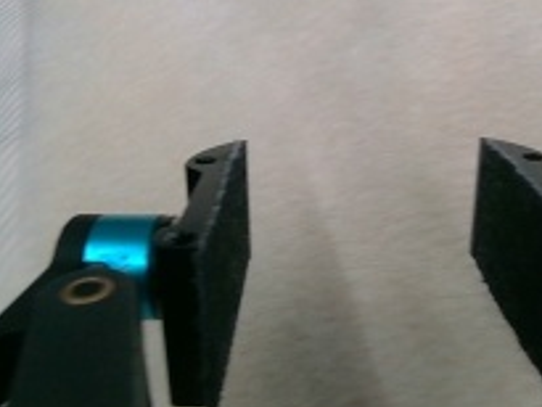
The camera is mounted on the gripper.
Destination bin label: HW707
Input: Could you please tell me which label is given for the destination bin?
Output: The destination bin's label is HW707.
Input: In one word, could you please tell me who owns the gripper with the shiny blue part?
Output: Unknown
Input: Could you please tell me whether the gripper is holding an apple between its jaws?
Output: No, there is no apple between the gripper's jaws.
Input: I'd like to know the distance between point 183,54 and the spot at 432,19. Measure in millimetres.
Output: 75
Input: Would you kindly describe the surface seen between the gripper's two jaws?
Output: It is a pale beige surface with a soft, slightly fuzzy look.
